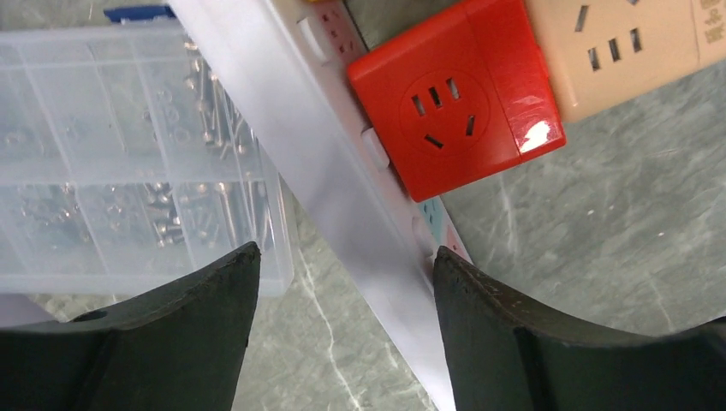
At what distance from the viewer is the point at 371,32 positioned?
0.18 meters

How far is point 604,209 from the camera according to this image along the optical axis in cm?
20.8

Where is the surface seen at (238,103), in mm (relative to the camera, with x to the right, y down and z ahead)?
(-39, -33, 117)

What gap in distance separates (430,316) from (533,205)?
10.6 centimetres

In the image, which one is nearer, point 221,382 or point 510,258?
point 221,382

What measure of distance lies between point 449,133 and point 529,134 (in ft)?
0.09

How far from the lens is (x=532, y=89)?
0.12 m

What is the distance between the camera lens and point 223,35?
0.11 metres

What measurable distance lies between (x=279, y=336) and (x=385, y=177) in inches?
7.45

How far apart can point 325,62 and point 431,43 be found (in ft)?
0.12

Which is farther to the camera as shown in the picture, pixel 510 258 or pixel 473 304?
pixel 510 258

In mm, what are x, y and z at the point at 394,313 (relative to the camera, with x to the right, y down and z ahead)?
(13, 42, 147)

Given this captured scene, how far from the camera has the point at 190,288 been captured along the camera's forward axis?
0.311ft

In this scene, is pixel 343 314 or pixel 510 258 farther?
pixel 343 314

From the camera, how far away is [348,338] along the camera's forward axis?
0.27 m

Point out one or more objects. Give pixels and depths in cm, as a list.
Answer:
- red socket [454, 106]: 12.6 cm
- white strip [342, 171]: 12.3 cm

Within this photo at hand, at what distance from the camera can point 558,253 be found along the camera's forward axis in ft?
0.73

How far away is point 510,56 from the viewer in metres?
0.12
